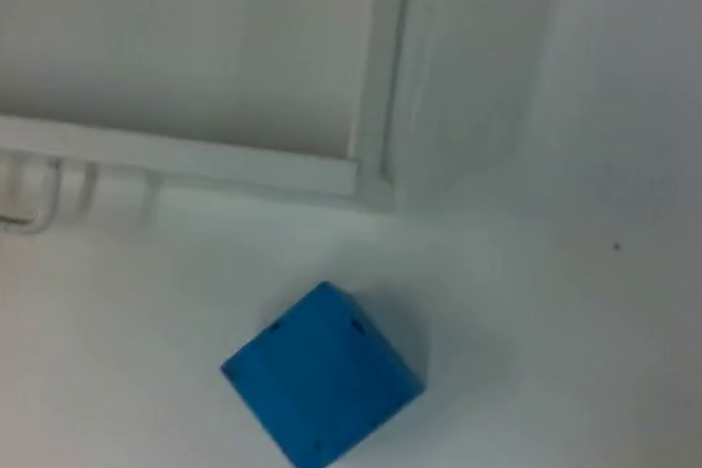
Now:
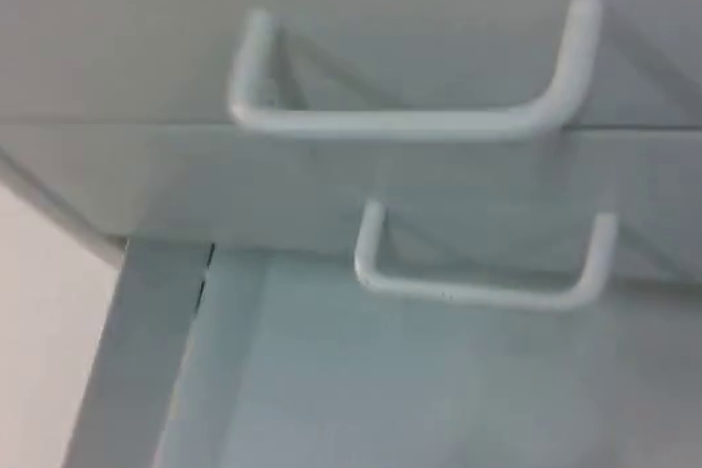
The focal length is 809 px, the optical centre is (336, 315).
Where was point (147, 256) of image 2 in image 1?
out of view
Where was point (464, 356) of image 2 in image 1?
out of view
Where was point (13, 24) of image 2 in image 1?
out of view
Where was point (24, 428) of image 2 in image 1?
out of view
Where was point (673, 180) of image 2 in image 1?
out of view
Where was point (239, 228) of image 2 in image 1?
out of view
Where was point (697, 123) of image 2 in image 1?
out of view
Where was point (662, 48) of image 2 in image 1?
out of view
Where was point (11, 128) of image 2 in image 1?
out of view
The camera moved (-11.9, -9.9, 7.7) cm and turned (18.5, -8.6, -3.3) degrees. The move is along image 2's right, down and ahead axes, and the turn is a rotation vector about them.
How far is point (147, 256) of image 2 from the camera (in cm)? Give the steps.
Same point in image 1: out of view, so can't triangulate
Estimated depth ≈ 33.7 cm
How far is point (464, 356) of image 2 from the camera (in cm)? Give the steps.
Same point in image 1: out of view, so can't triangulate
Estimated depth ≈ 35.1 cm
